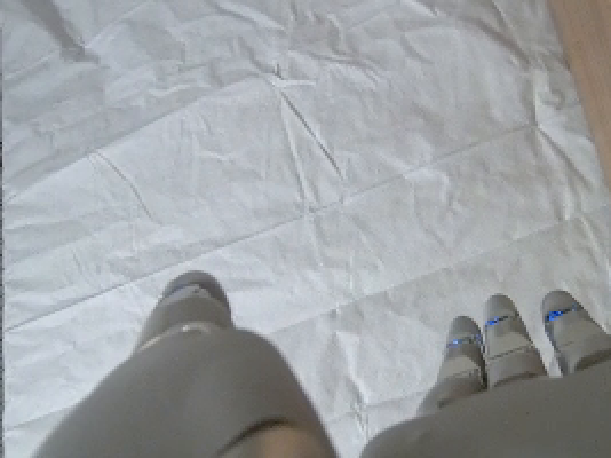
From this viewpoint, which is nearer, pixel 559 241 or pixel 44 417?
pixel 559 241

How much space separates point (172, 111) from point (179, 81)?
42 mm

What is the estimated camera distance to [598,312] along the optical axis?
0.50m

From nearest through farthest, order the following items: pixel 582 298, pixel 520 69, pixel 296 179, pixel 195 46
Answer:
pixel 582 298
pixel 520 69
pixel 296 179
pixel 195 46

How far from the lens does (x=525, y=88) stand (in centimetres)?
57.7

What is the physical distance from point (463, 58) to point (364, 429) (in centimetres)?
42.2

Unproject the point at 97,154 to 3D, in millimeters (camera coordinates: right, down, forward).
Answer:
(-293, -97, 800)

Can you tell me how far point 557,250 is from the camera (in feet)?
1.74

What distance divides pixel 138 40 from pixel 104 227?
0.889 feet

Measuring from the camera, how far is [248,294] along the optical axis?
65.3 cm

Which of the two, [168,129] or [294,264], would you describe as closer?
[294,264]

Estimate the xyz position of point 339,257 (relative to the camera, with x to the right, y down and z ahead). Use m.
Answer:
(0.046, 0.033, 0.619)

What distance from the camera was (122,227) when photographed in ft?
2.46

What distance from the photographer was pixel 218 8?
0.78 m

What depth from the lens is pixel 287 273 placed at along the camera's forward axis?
63.9cm

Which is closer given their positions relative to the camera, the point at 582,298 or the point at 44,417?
the point at 582,298

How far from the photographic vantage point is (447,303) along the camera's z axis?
559mm

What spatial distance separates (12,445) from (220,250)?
1.205 feet

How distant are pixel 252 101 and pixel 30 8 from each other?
46.5cm

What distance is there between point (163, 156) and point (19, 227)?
0.824 feet

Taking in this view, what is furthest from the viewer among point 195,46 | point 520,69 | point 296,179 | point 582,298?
point 195,46

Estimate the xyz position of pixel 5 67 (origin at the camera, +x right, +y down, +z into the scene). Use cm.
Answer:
(-47.4, -23.7, 92.2)

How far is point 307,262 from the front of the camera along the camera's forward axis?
0.63m
